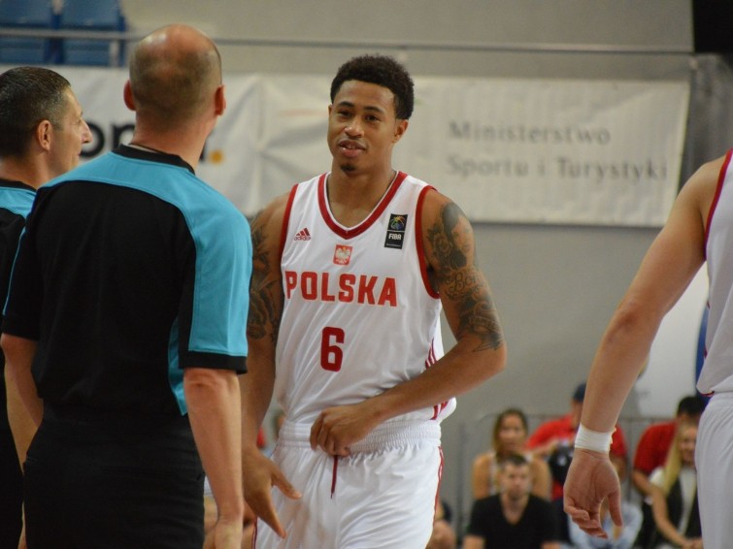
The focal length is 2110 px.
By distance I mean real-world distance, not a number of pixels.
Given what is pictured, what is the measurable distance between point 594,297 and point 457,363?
50.1 ft

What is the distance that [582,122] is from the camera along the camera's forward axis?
2144cm

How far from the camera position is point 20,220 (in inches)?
295

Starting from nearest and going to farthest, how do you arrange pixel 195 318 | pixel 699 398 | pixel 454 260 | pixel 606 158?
pixel 195 318 < pixel 454 260 < pixel 699 398 < pixel 606 158

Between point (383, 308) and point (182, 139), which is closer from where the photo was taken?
point (182, 139)

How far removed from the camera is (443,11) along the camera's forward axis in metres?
23.6

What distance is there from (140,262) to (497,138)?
16108 millimetres

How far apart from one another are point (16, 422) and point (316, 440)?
1.66 m

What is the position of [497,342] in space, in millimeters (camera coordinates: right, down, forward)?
(502, 262, 8074)

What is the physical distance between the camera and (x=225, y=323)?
5.48 meters

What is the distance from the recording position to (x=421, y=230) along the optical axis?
8.22 metres

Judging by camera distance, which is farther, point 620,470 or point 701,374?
point 620,470

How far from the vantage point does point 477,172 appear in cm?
2145

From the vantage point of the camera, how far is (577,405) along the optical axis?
1909cm

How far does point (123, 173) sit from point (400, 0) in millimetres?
18184

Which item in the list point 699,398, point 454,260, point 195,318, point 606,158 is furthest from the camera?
point 606,158

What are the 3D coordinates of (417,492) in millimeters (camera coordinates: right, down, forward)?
(198, 840, 8119)

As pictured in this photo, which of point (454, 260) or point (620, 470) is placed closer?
point (454, 260)

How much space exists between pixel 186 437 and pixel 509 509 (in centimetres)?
1126

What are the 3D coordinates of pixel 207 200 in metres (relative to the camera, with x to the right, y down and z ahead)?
(-0.42, -0.20, 5.56)

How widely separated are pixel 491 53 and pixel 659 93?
8.70 ft

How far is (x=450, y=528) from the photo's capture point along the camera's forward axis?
18178 mm

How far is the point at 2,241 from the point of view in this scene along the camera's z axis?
756 cm
